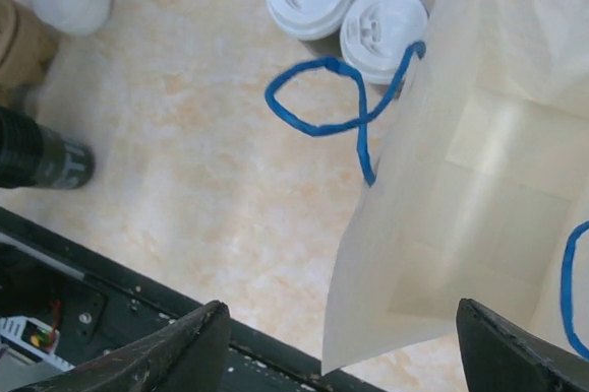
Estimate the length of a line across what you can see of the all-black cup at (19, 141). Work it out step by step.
True size ≈ 8.1 cm
Edges: (8, 187), (26, 116)
Apparent size = √((26 - 8)² + (187 - 116)²) = 73 px
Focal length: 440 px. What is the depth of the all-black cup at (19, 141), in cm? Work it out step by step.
Depth = focal length · true size / apparent size = 440 · 8.1 / 73 = 48.8 cm
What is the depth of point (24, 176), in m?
0.484
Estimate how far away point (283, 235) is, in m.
0.526
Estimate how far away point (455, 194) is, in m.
0.486
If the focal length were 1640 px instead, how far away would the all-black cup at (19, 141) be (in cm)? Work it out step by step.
Depth = focal length · true size / apparent size = 1640 · 8.1 / 73 = 182.0 cm
